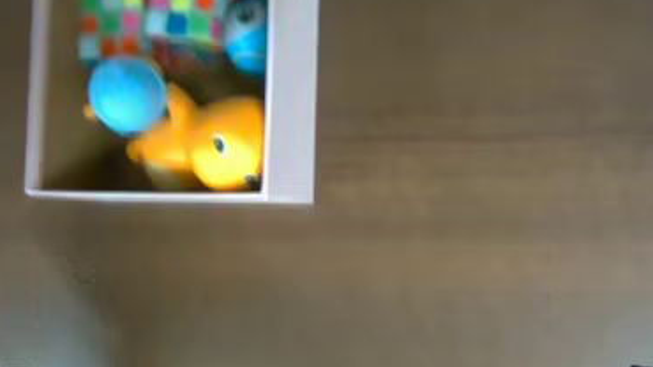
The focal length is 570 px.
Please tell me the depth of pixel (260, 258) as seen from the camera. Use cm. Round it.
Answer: 46cm.
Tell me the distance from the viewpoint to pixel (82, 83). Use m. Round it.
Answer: 0.46m.
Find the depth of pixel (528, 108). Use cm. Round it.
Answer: 42cm.
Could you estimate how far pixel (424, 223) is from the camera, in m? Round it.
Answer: 0.43m.
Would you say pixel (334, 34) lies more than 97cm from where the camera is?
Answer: No.
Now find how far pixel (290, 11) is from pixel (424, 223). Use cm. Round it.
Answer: 18cm.
